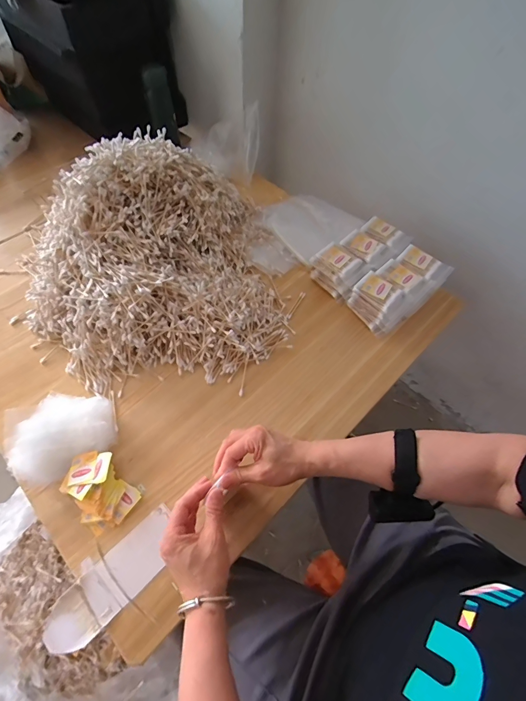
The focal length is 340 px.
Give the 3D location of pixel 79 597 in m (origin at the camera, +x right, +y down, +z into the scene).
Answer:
(-0.217, 0.292, 0.408)

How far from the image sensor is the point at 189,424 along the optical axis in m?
0.53

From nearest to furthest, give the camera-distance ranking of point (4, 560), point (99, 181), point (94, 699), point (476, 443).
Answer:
1. point (476, 443)
2. point (99, 181)
3. point (94, 699)
4. point (4, 560)

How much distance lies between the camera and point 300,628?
1.330 feet

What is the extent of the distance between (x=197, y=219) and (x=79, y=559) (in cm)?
54.3

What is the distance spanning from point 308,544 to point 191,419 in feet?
1.84

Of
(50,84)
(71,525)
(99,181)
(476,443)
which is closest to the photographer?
(476,443)

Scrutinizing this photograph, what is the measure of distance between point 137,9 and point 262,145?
0.35 meters

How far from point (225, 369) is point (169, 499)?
0.20 meters

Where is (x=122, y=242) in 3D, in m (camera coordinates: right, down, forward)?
(-0.237, -0.183, 0.582)

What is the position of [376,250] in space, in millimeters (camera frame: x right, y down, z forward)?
(193, -169, 584)

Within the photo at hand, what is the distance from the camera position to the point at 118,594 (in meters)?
0.41

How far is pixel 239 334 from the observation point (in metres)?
0.57

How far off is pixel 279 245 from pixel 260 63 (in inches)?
15.80

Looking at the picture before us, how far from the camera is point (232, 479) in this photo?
0.40 metres

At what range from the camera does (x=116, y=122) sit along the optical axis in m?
0.78

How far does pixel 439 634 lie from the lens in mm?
244

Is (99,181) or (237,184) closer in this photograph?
(99,181)

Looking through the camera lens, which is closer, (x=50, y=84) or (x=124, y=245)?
(x=124, y=245)

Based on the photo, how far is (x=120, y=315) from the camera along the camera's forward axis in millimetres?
535

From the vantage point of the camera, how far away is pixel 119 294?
53.7 centimetres

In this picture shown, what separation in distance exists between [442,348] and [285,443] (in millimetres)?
564

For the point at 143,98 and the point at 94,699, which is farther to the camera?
the point at 143,98
